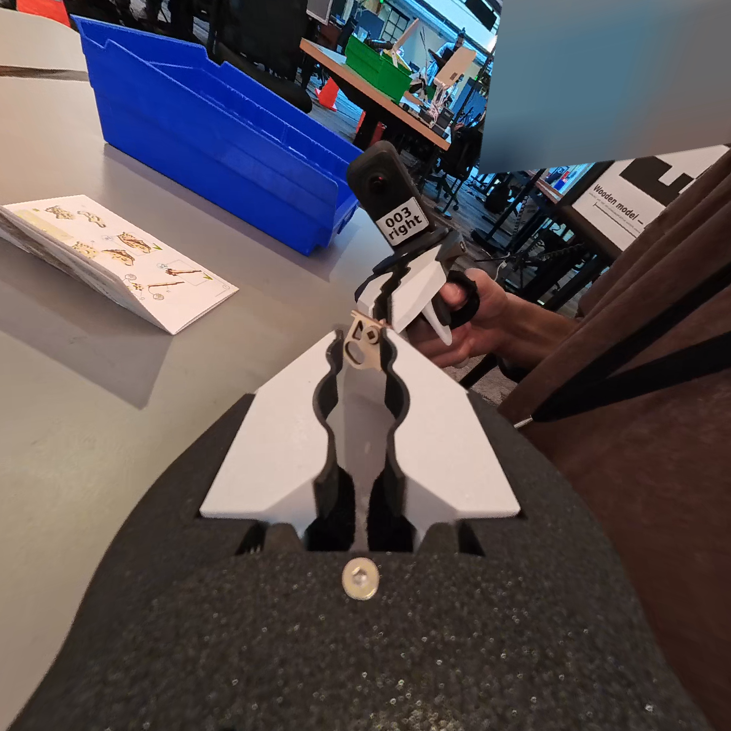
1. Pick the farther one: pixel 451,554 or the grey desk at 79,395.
The grey desk at 79,395.
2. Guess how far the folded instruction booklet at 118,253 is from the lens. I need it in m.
Approximately 0.263 meters.
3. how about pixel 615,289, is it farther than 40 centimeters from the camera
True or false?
False.
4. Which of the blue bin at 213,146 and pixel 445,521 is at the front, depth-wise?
Pixel 445,521.
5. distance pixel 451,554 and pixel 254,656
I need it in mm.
Approximately 34 millimeters.
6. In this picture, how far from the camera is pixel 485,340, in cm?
Approximately 30.1 centimeters.
